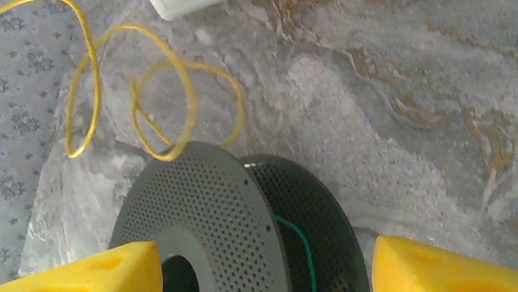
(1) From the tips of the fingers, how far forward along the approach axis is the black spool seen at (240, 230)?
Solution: 102 millimetres
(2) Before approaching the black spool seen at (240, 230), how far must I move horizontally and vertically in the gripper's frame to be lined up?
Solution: 12 millimetres left, 84 millimetres down
